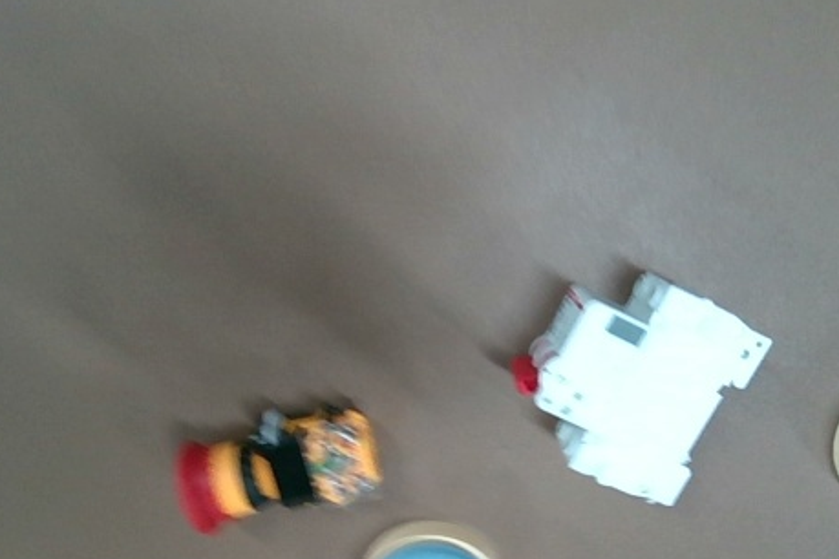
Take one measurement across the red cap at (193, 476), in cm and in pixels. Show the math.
True size ~ 3.8 cm
Edges: (183, 444), (211, 532)
Size in pixels = sqrt((211 - 183)**2 + (532 - 444)**2) = 92 px
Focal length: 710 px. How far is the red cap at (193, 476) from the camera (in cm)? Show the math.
Distance from the camera = focal length * true size / size in pixels = 710 * 3.8 / 92 = 29.3 cm
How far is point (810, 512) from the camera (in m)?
0.303
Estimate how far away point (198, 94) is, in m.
0.269
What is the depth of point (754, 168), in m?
0.269
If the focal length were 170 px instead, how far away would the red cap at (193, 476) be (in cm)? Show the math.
Distance from the camera = focal length * true size / size in pixels = 170 * 3.8 / 92 = 7.0 cm
